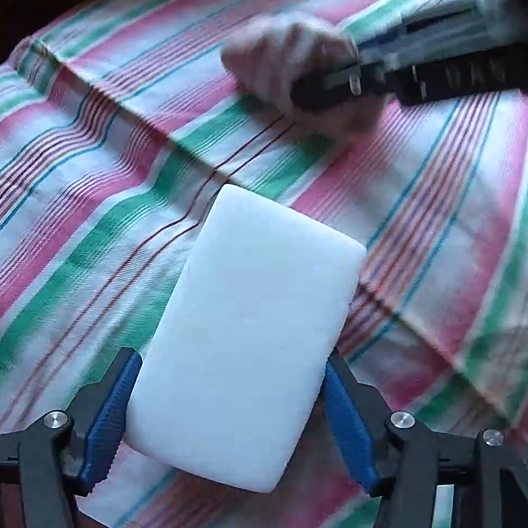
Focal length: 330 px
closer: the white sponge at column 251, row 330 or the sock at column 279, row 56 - the white sponge
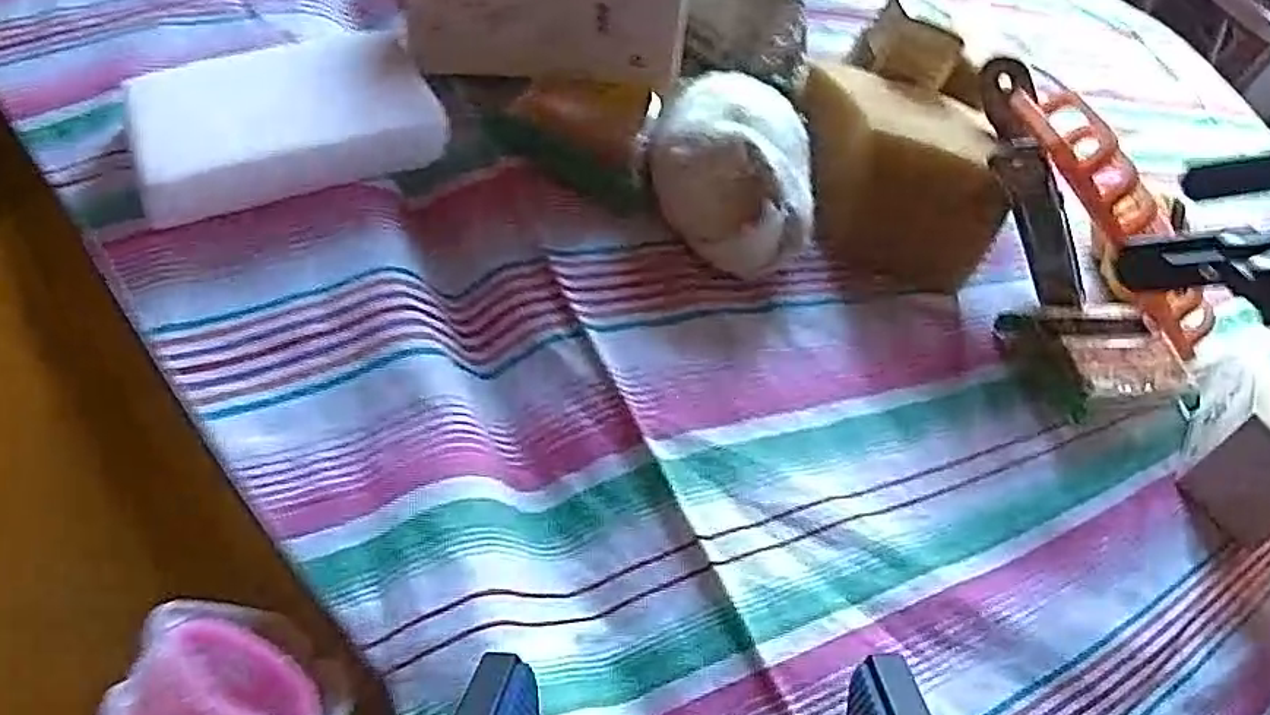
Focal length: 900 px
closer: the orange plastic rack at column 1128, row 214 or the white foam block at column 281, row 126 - the white foam block
